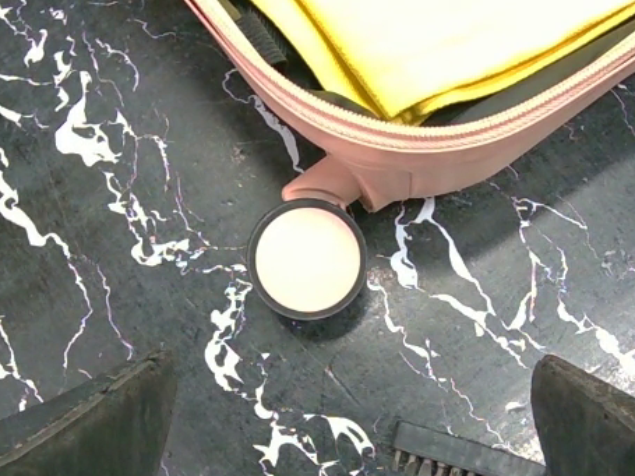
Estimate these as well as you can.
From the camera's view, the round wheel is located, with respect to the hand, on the left.
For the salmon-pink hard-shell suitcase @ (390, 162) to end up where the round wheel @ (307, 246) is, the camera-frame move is 0.034 metres left, 0.027 metres down and 0.045 metres forward.
